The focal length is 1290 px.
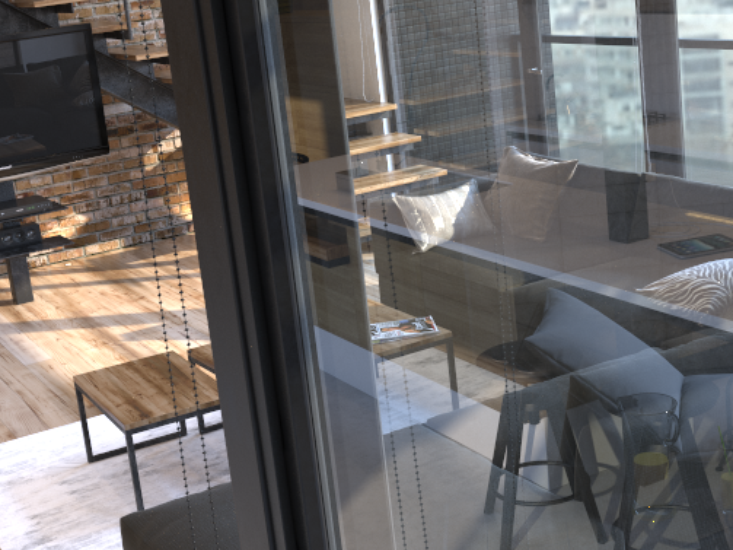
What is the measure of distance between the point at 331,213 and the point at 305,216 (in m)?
0.06

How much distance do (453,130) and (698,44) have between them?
29cm

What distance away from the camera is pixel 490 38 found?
946mm

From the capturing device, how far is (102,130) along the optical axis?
727 centimetres

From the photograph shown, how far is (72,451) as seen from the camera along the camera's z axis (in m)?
5.08

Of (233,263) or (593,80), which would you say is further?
(233,263)

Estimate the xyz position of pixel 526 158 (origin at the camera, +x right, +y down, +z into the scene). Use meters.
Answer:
(0.12, -0.09, 0.94)

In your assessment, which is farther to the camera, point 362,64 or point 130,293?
point 130,293

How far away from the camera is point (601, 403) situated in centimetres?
93

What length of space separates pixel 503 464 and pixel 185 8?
0.60 m

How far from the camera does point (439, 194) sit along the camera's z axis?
106 cm

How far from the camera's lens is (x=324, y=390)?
4.45 ft

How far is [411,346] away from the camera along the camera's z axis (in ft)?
3.81

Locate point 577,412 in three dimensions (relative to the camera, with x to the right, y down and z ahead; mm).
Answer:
(156, 101, 957)

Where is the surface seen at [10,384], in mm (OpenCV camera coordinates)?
(-1646, 505, 5987)

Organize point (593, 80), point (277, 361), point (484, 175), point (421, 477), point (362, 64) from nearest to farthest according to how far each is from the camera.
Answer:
point (593, 80) < point (484, 175) < point (362, 64) < point (421, 477) < point (277, 361)

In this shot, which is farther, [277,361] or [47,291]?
[47,291]

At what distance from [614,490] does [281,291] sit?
522mm

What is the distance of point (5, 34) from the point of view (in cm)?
739

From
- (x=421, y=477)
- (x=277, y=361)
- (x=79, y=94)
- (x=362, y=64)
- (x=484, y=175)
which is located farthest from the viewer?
(x=79, y=94)

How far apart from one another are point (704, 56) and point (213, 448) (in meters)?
4.33

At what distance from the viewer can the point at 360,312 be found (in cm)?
124

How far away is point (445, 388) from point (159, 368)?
150 inches
